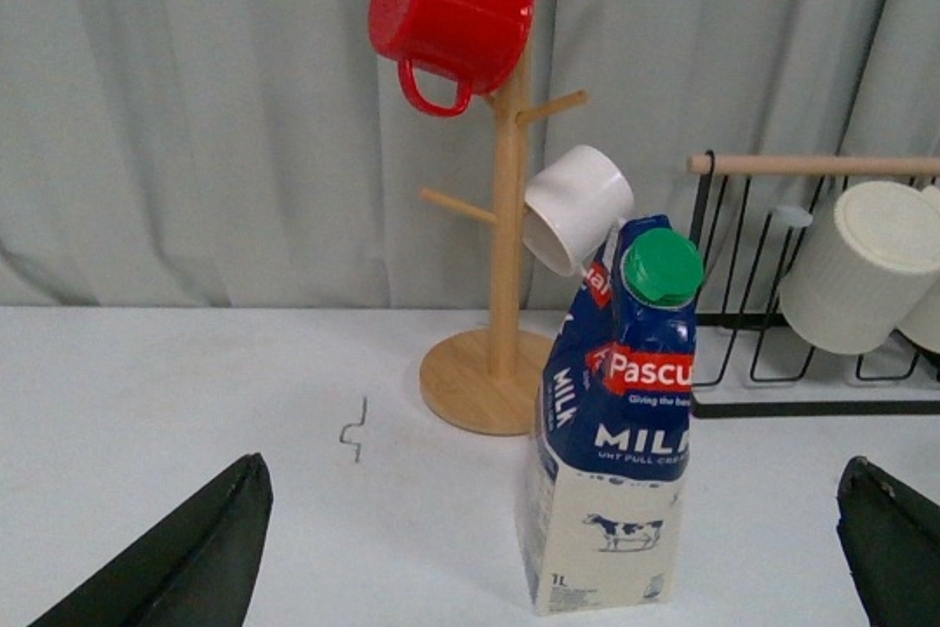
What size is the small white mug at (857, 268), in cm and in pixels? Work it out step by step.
Actual size ≈ 12.0 cm
Edge pixels: (802, 335), (924, 189)
Apparent size = √((924 − 802)² + (335 − 189)²) = 190 px
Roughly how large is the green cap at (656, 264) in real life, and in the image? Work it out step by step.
Actual size ≈ 3.2 cm
Edge pixels: (629, 247), (697, 289)
Apparent size = √((697 − 629)² + (289 − 247)²) = 80 px
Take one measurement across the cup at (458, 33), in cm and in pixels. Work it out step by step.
Actual size ≈ 8.8 cm
Edge pixels: (370, 4), (519, 53)
Apparent size = √((519 − 370)² + (53 − 4)²) = 157 px
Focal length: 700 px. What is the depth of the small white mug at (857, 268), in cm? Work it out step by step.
Depth = focal length × actual size ÷ apparent size = 700 × 12.0 ÷ 190 = 44.2 cm
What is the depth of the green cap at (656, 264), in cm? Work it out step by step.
Depth = focal length × actual size ÷ apparent size = 700 × 3.2 ÷ 80 = 28.0 cm
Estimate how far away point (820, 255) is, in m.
0.449
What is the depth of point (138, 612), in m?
0.069
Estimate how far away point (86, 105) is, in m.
0.501
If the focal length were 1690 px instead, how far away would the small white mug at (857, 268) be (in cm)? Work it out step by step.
Depth = focal length × actual size ÷ apparent size = 1690 × 12.0 ÷ 190 = 106.7 cm
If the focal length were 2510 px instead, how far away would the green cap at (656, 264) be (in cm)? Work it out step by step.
Depth = focal length × actual size ÷ apparent size = 2510 × 3.2 ÷ 80 = 100.4 cm
